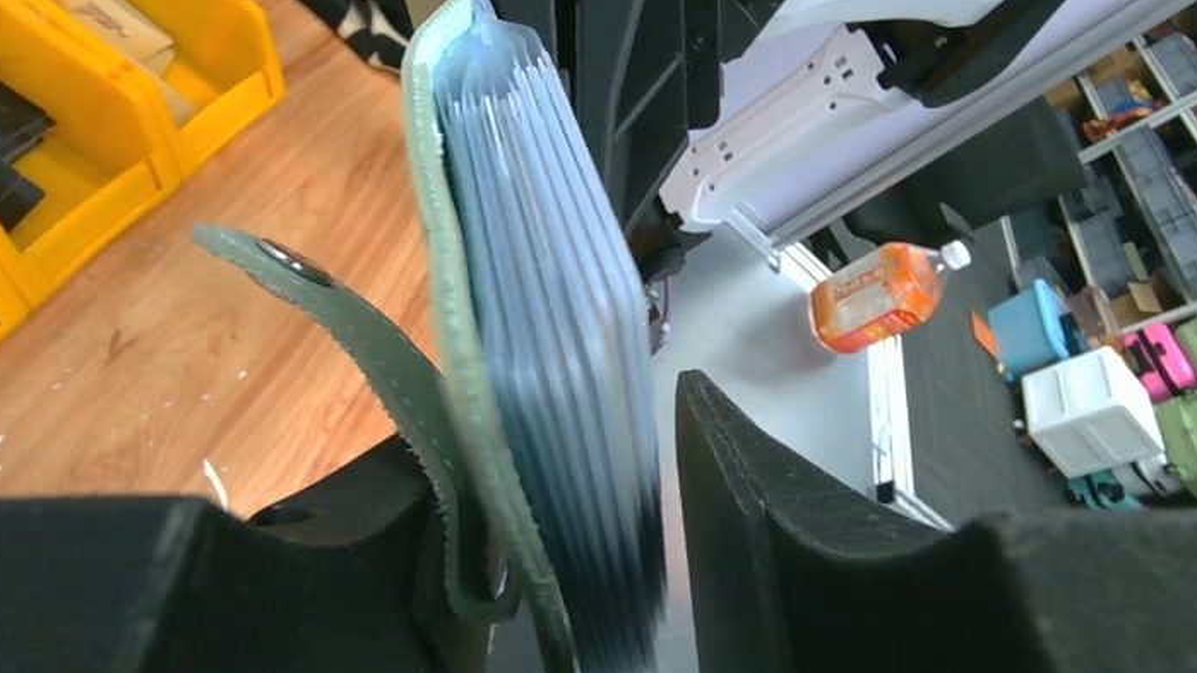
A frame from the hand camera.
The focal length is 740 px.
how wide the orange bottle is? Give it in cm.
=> 10.2cm
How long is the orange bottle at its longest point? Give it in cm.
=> 20.5cm
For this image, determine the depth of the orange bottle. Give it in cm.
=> 90.2cm
